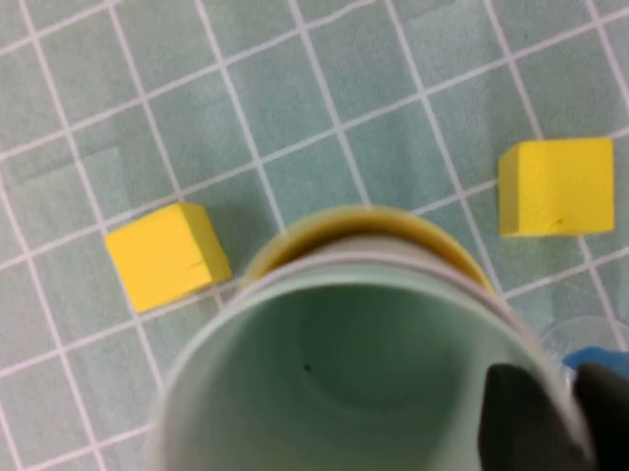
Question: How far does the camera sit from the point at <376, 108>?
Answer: 0.29m

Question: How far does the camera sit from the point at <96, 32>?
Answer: 0.30m

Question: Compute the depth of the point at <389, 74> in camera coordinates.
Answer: 0.29m

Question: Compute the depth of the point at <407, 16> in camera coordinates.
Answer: 0.29m

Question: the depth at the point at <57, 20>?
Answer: 0.30m

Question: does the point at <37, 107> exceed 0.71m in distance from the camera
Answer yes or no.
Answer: No

